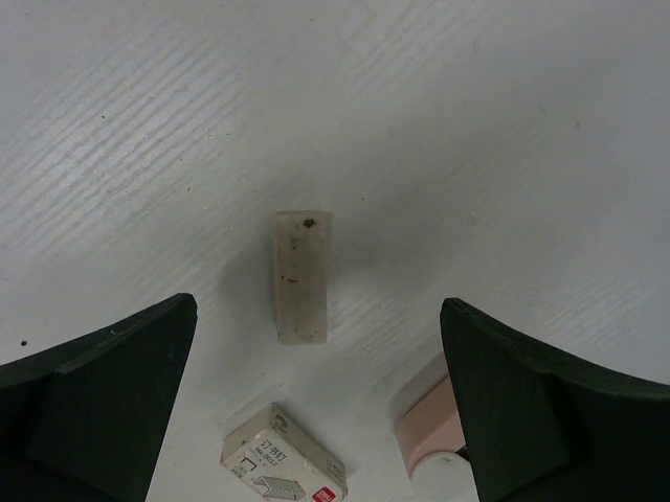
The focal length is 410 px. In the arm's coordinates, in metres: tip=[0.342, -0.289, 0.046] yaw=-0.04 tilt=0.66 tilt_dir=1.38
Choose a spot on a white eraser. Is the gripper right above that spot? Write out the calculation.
White eraser: pixel (300, 230)
Going straight down, the gripper lands at: (313, 292)
Error right in the image: about -0.005 m
Error up in the image: about 0.025 m
Image right, in the arm's axes = (cos(yaw), sin(yaw)) = (cos(-0.04), sin(-0.04)) = (0.999, -0.040)
Image up, in the arm's axes = (-sin(yaw), cos(yaw)) = (0.040, 0.999)
Move = error right * image right + error up * image up = -0.005 * (0.999, -0.040) + 0.025 * (0.040, 0.999) = (-0.004, 0.025) m
Target = tip + move = (0.342, -0.289) + (-0.004, 0.025) = (0.338, -0.264) m
Length of the move = sqrt((-0.004)^2 + 0.025^2) = 0.025 m
Lined up (within 0.02 m)? 0.025 >= 0.02, so no
